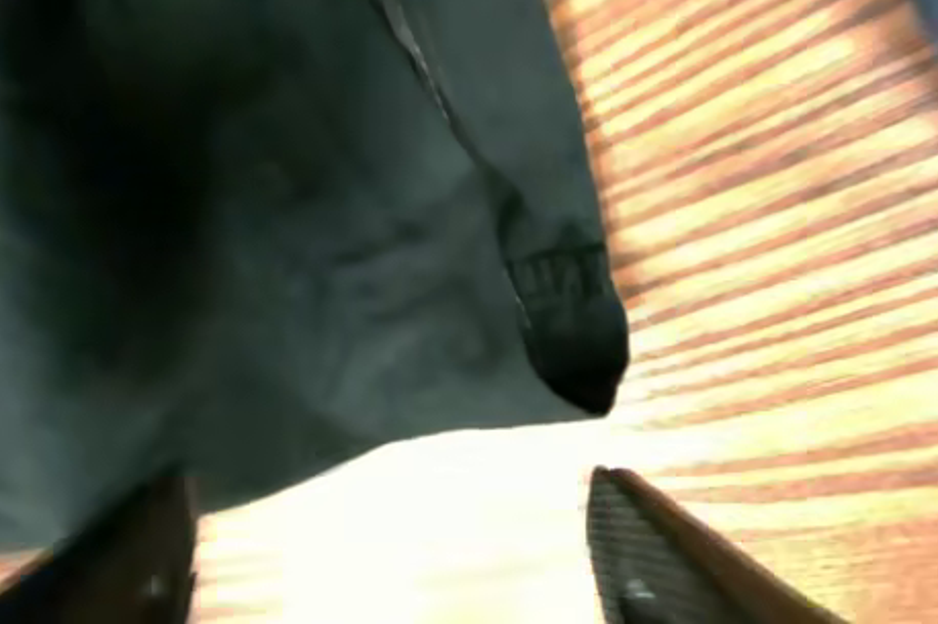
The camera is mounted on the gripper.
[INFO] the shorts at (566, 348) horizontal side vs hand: Right
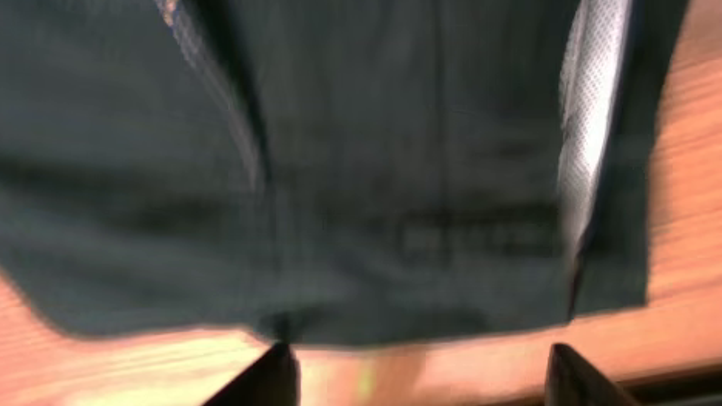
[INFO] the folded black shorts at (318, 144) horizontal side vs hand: Left
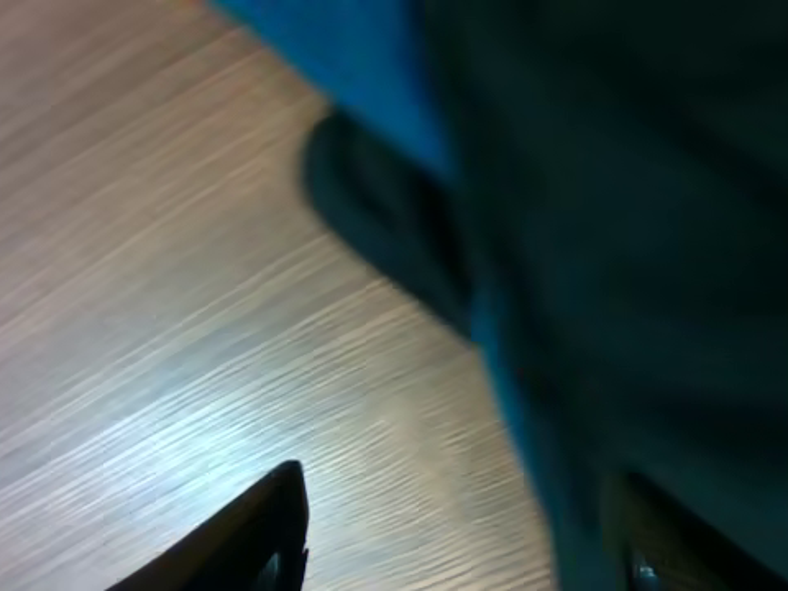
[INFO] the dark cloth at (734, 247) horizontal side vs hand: Right
